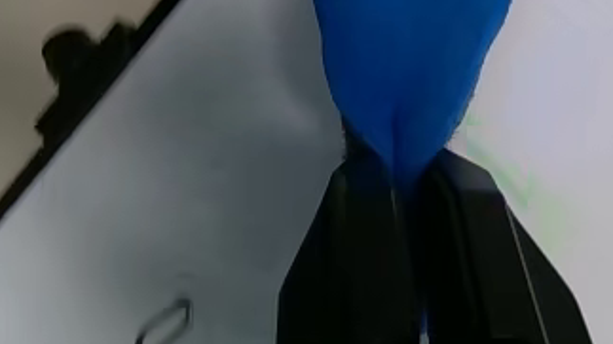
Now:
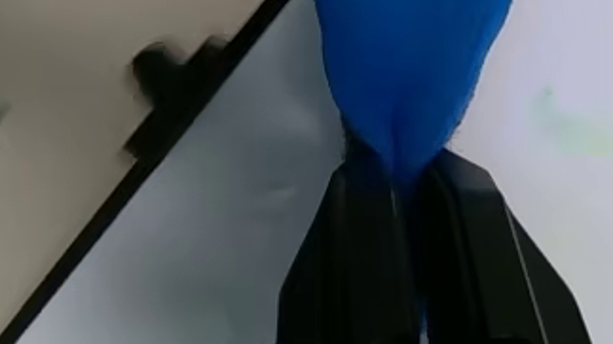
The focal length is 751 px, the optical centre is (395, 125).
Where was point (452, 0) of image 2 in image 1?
moved
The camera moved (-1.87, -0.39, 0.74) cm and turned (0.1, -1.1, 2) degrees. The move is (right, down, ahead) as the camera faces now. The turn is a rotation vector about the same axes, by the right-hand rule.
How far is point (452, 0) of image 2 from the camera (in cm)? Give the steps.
In image 1: it moved, so can't triangulate
Estimated depth ~ 12.3 cm
